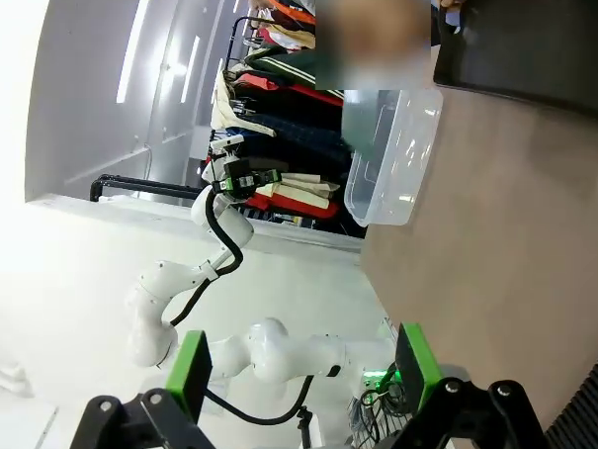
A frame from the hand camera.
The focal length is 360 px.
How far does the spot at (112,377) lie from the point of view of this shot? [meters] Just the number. 2.214
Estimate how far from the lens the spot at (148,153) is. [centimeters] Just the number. 415.5
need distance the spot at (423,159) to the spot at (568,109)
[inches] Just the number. 14.5
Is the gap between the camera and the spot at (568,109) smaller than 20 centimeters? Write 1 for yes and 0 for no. 0
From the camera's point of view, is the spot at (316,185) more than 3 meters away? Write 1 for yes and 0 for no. 0
